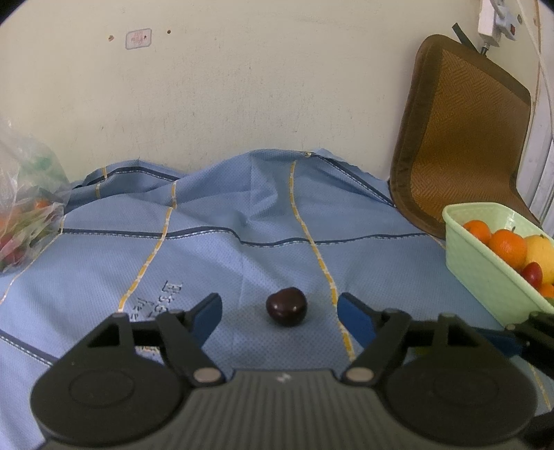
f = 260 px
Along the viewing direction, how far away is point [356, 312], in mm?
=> Maybe 119 mm.
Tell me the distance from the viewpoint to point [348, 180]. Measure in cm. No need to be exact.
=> The camera is 34 cm from point [348, 180].
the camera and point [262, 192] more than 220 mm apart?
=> Yes.
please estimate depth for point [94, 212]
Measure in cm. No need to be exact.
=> About 25 cm.
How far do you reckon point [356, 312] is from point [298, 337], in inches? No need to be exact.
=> approx 2 in
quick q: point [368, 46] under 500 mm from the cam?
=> Yes.
